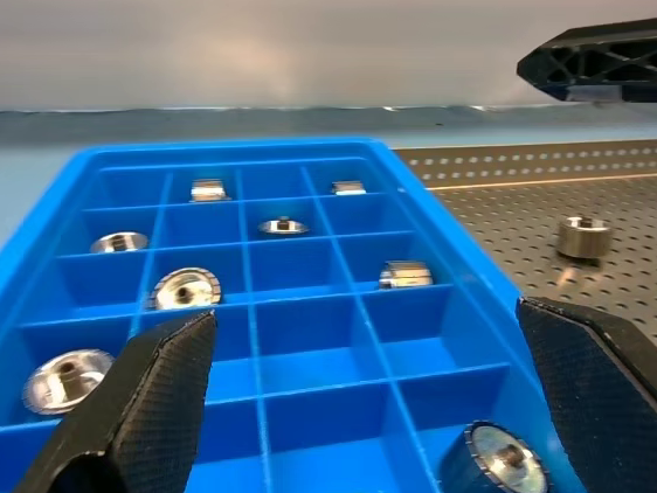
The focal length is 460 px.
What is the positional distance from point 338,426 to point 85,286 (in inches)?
6.33

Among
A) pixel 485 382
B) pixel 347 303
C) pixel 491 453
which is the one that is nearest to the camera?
pixel 491 453

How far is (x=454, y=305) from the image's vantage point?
23.0 centimetres

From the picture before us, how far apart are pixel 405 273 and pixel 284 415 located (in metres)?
0.100

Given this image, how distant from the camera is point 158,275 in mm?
253

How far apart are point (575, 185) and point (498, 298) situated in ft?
1.144

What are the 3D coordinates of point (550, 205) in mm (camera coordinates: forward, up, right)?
(438, 39, 209)

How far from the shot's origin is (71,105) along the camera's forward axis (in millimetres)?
579

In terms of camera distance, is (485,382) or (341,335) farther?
(341,335)

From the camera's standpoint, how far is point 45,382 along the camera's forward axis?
0.184 m

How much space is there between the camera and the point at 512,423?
18.3cm

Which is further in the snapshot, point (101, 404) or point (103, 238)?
point (103, 238)

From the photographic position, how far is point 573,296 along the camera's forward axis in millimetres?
317

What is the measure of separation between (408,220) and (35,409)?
211 millimetres

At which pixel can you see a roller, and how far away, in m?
[500,463], 0.160 m

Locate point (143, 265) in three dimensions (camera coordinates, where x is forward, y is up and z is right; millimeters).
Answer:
(254, -11, -102)

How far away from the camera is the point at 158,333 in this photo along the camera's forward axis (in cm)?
8.1

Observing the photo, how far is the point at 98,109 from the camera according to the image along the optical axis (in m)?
0.587
